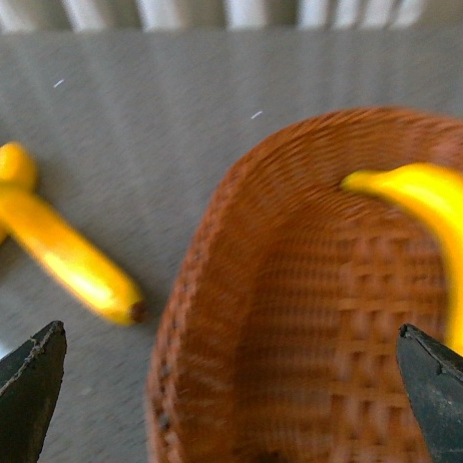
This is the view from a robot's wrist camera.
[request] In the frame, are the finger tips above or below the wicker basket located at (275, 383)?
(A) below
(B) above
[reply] (B)
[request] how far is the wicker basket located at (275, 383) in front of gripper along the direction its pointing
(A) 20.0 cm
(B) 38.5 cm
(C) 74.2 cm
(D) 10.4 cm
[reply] (D)
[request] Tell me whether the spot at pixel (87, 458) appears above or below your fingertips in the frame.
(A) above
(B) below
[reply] (B)
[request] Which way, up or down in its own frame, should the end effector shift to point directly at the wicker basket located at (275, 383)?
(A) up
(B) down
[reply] (B)
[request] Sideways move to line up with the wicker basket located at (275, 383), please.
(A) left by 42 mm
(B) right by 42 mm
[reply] (B)
